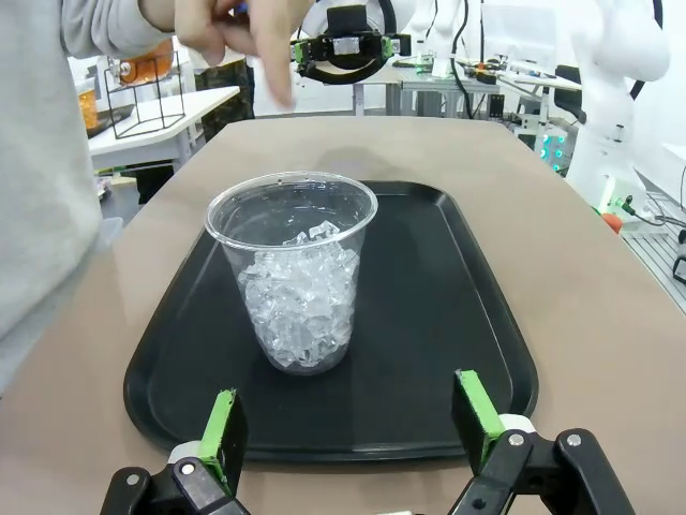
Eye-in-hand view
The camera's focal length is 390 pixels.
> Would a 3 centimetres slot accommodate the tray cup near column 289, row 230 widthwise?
Nope
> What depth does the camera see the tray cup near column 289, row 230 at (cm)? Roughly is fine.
23 centimetres
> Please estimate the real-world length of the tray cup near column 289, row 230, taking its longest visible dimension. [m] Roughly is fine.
0.11 metres
